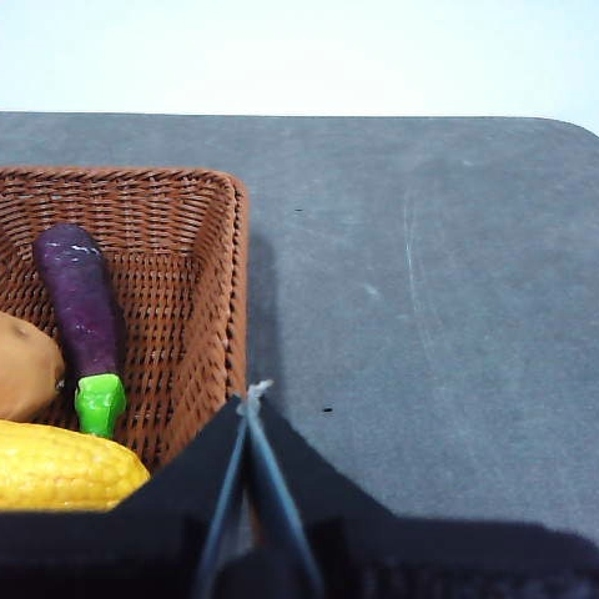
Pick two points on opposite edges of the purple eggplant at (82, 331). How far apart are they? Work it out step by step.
Real size ≈ 3.0 cm
Edges: (61, 337), (120, 321)
Size in pixels = √((120 - 61)² + (337 - 321)²) = 61 px
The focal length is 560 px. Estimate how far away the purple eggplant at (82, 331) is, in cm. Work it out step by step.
Depth = focal length × real size / size in pixels = 560 × 3.0 / 61 = 27.5 cm
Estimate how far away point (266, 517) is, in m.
0.099
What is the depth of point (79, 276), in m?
0.301
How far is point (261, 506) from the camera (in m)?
0.105
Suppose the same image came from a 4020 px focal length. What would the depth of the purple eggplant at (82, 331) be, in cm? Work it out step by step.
Depth = focal length × real size / size in pixels = 4020 × 3.0 / 61 = 197.7 cm
